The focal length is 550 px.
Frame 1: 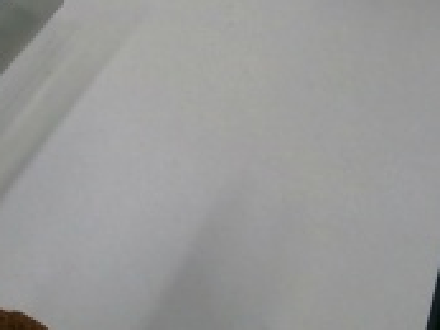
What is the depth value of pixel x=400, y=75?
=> 23.2 centimetres
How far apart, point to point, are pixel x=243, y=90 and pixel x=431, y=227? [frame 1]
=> 7.8 centimetres
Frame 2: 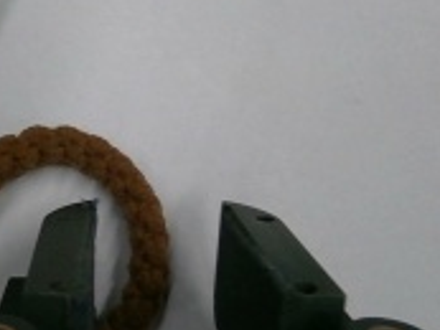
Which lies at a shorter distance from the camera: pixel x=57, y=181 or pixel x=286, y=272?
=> Pixel x=286, y=272
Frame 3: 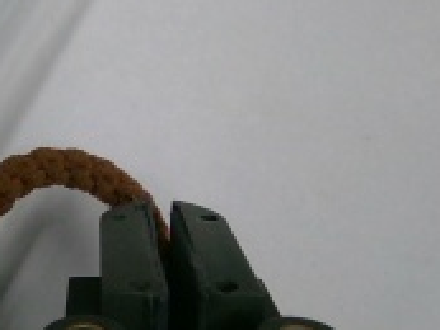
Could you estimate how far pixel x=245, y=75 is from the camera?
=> 15.7 centimetres
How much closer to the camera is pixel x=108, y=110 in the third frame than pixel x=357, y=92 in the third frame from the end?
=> 8.1 centimetres
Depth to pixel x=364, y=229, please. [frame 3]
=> 15.3 centimetres
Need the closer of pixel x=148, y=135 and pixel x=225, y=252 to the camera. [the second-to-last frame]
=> Pixel x=225, y=252
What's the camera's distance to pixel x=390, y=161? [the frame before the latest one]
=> 14.0 centimetres
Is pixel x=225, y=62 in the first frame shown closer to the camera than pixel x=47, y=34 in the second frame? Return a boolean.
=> False
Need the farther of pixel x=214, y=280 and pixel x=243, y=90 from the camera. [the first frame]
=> Pixel x=243, y=90
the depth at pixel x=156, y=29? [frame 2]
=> 13.1 centimetres
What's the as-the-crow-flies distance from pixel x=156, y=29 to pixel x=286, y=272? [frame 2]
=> 7.5 centimetres
